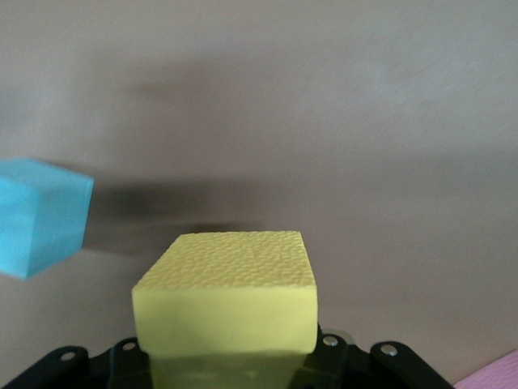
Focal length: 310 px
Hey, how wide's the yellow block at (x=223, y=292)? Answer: 6.0 cm
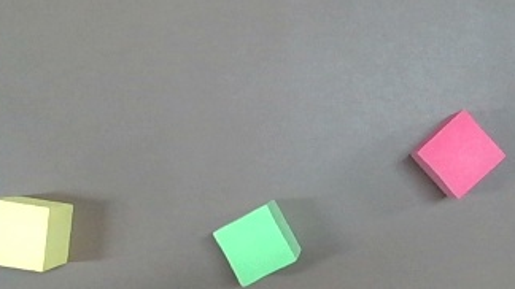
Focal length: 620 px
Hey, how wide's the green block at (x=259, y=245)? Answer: 6.3 cm
